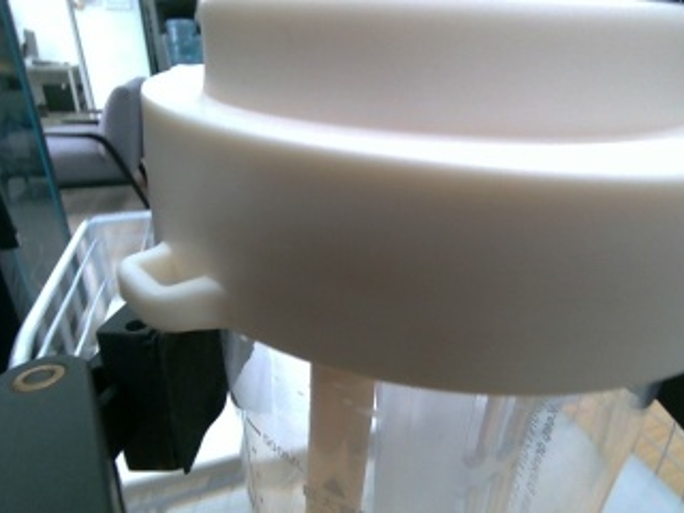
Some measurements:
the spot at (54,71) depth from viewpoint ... 470 cm.
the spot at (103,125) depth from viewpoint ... 318 cm.
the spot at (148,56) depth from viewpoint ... 479 cm.
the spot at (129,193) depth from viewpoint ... 341 cm.
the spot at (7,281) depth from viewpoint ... 128 cm.
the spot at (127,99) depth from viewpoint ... 324 cm.
